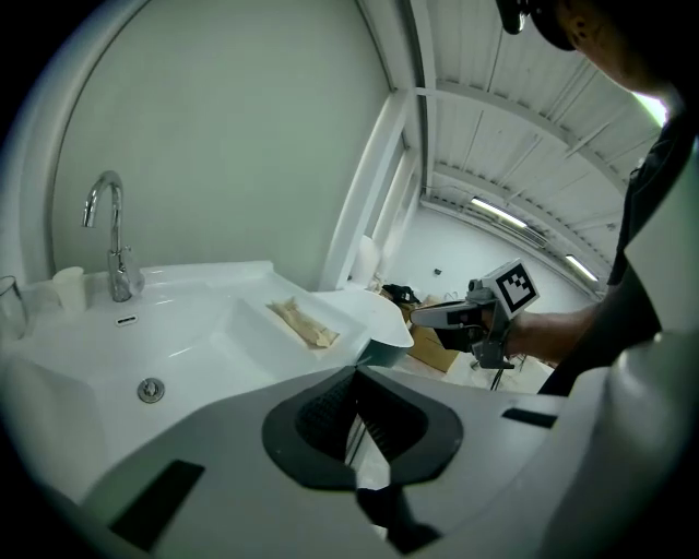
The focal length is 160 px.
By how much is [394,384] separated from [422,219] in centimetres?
466.9

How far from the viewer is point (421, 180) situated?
3037 millimetres

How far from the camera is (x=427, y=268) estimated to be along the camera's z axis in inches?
162.18

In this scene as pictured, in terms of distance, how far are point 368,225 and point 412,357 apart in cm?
176.0

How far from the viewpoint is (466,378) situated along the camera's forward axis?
66.88 inches

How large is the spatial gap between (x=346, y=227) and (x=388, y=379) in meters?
1.391

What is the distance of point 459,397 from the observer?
2.27 inches

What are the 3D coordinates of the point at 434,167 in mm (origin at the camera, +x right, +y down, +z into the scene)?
(1538, -2168, 2530)

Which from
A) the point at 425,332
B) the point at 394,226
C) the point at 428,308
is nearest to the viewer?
the point at 428,308

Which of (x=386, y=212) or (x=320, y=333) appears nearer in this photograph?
(x=320, y=333)

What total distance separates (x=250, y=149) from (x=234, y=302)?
1.963 feet

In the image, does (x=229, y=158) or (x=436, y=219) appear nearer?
(x=229, y=158)

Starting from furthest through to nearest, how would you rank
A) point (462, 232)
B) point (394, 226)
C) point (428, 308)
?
point (462, 232) → point (394, 226) → point (428, 308)

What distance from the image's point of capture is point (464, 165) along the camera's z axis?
2174mm

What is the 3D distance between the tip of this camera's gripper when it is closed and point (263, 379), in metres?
0.377

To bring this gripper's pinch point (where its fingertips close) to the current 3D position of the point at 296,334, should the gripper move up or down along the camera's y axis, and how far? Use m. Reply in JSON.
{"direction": "down", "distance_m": 0.073}

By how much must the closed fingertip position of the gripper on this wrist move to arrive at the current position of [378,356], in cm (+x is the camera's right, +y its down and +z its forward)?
(12.2, 30.7, 65.4)

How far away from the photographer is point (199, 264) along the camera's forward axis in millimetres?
394

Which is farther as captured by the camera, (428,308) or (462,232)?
(462,232)

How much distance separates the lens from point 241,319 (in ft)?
1.341

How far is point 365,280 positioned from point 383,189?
1.292m

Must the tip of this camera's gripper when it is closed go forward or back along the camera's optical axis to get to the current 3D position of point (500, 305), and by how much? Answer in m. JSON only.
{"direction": "forward", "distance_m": 0.065}

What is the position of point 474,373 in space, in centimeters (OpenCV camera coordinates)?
(171.3, 127.2, 182.1)

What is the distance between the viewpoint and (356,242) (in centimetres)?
145.6

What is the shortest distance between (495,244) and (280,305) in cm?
491.0

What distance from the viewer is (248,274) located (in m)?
0.545

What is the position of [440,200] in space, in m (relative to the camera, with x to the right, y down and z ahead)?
(2.322, -2.173, 3.752)
